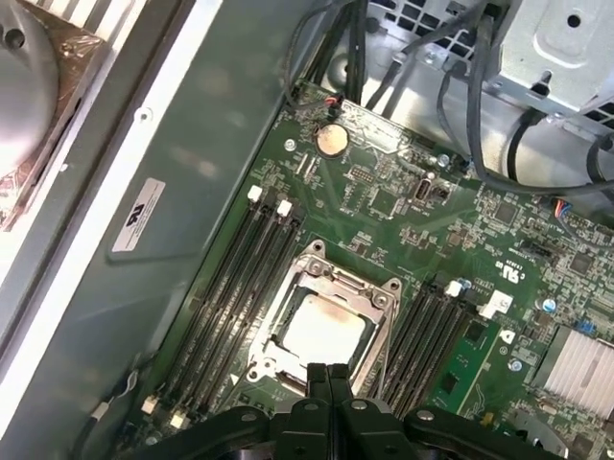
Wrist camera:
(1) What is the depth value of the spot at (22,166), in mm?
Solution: Approximately 272 millimeters.
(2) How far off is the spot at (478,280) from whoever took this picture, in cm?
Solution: Approximately 24.6 centimeters.
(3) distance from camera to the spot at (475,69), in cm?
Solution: Approximately 18.2 centimeters.
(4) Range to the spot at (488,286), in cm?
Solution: Approximately 24.6 centimeters.
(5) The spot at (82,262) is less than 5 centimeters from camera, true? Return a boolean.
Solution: False
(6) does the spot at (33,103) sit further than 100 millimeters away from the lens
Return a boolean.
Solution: True
